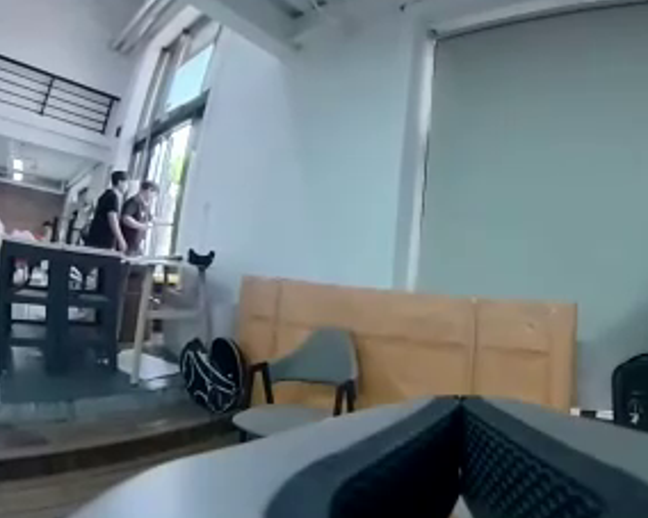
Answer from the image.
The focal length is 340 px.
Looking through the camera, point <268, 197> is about 247.1 cm away.
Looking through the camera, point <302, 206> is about 220.3 cm away.
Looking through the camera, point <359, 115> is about 194.4 cm away.
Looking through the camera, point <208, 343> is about 241.5 cm away.
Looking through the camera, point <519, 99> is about 144.5 cm away.
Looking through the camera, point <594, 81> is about 116.2 cm away.
